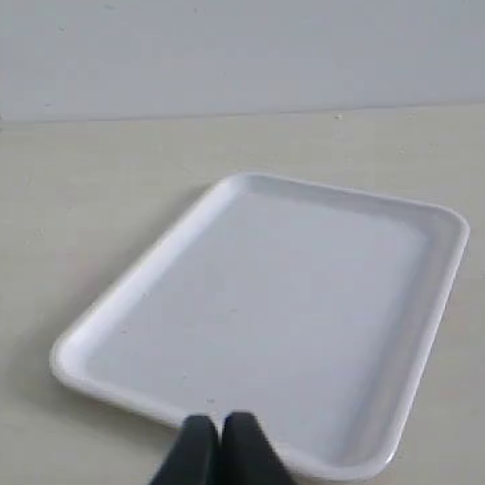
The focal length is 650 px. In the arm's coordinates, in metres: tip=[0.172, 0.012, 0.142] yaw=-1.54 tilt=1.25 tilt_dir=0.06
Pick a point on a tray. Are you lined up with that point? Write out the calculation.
Tray: at (267, 307)
Going straight down, the gripper lands: below the picture
Offset right in the picture ≈ 0.020 m
Offset up in the picture ≈ 0.241 m
Picture right, in the arm's axes = (cos(yaw), sin(yaw)) = (cos(-1.54), sin(-1.54)) = (0.031, -1.000)
Picture up, in the arm's axes = (-sin(yaw), cos(yaw)) = (1.000, 0.031)
Move = offset right · picture right + offset up · picture up = 0.020 · (0.031, -1.000) + 0.241 · (1.000, 0.031) = (0.242, -0.013) m
Target = tip + move = (0.172, 0.012) + (0.242, -0.013) = (0.414, -0.001) m
Distance to move = √(0.242² + (-0.013)²) = 0.242 m
Lined up (within 0.02 m)? 0.242 ≥ 0.02, so no
